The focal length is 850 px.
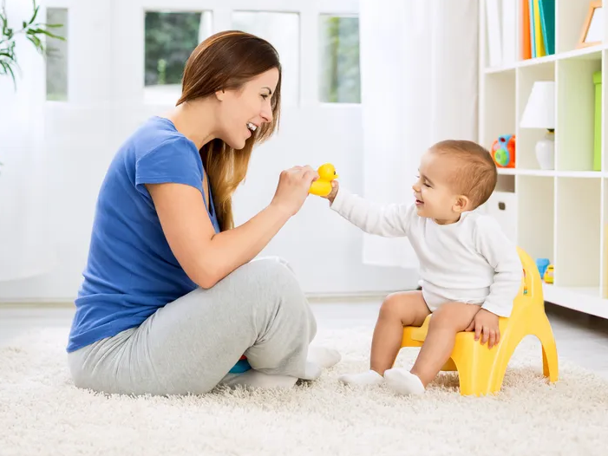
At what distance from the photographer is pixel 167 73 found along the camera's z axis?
335 centimetres

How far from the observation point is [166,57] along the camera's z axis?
11.0ft

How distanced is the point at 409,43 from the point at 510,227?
2.69 feet

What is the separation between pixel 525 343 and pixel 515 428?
0.94 m

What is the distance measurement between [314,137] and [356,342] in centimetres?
122

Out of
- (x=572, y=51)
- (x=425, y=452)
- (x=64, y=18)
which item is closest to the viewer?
(x=425, y=452)

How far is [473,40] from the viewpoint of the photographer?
3350 mm

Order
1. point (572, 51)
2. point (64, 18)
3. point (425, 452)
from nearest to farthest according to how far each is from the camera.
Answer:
point (425, 452) < point (572, 51) < point (64, 18)

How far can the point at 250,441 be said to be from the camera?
1.41 m

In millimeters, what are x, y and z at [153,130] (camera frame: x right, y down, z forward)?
(-294, -191, 1674)

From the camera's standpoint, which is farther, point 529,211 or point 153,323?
point 529,211

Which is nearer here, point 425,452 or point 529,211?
point 425,452

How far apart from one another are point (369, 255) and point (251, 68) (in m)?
1.69

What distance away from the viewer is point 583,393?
5.89 ft

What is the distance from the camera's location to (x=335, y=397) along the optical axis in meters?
1.70

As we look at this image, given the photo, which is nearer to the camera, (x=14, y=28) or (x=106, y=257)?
(x=106, y=257)

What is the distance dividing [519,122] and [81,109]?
63.8 inches

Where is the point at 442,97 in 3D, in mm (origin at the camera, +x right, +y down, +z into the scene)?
(539, -507, 3300)

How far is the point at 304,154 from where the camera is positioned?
134 inches

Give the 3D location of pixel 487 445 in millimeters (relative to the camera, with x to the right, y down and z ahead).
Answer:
(300, 356, 1398)

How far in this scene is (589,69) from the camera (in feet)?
9.04

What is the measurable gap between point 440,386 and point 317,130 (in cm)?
175

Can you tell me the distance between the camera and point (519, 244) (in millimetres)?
3017
